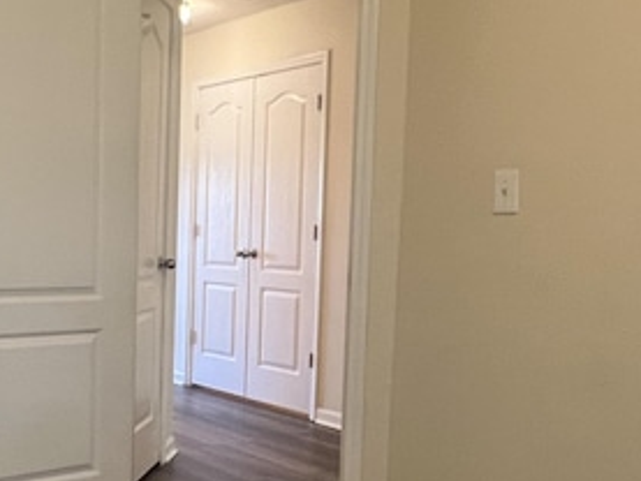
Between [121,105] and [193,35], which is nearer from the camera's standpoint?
[121,105]

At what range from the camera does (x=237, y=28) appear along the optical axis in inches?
214

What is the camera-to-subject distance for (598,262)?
2.24m

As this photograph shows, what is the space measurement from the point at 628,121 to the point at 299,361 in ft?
9.98

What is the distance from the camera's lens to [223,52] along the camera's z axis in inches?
218

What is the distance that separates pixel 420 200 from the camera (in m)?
2.65

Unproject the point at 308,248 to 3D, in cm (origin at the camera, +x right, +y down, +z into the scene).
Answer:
(-8, 5, 491)

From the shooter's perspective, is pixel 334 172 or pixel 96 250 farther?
pixel 334 172

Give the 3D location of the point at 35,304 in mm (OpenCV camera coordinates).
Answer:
(-873, 194, 2442)

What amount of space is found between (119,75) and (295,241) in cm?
246

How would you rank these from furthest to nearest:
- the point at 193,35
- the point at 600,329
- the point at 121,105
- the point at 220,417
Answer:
1. the point at 193,35
2. the point at 220,417
3. the point at 121,105
4. the point at 600,329

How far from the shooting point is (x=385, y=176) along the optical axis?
271 centimetres

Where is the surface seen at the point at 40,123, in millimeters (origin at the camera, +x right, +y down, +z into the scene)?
(-852, -356, 2450)

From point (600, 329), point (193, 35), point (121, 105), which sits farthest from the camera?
point (193, 35)

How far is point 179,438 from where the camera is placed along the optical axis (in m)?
4.11

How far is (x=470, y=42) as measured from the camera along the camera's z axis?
2547 mm

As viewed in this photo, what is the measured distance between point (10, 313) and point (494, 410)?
1448mm

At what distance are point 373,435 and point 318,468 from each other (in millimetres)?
1119

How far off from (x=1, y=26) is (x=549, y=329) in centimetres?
177

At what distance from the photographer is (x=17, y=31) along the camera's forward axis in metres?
2.40

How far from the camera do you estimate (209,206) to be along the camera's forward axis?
5602 millimetres

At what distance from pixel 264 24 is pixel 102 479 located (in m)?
3.40

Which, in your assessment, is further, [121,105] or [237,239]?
[237,239]
